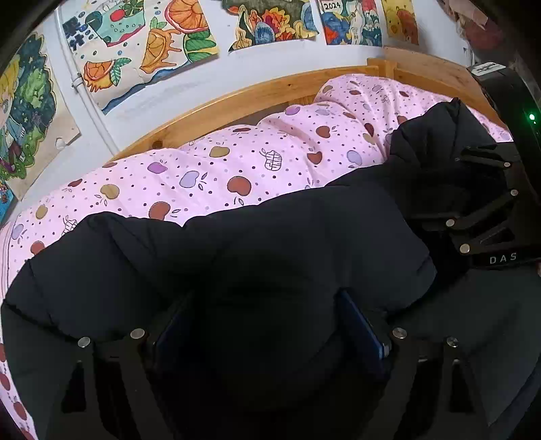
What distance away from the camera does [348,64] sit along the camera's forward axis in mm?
393

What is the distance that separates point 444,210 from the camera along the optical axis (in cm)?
10.4

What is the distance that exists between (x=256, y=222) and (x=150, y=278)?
69 mm

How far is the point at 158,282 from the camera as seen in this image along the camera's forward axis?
104mm

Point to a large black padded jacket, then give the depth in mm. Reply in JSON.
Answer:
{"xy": [270, 244], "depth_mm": 107}

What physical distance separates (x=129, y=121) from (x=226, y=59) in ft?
0.745

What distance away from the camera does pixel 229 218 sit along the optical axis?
0.120 meters

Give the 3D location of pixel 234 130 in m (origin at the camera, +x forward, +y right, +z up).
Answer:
(0.195, -0.034, 0.109)

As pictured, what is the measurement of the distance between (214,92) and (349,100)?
10.59 inches

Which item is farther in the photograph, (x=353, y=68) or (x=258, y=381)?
(x=353, y=68)

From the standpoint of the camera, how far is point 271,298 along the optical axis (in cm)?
9.8

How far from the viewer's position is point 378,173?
0.151 metres

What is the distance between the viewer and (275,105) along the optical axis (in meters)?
0.356

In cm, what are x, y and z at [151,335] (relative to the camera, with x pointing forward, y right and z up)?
(7.0, -4.8, -4.1)

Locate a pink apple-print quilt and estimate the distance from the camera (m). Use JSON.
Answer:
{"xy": [237, 162], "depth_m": 0.166}

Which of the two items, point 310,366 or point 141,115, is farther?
point 141,115

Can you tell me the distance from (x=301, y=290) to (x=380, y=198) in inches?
3.16

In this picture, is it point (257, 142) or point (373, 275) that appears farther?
point (257, 142)

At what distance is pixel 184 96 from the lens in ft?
1.053
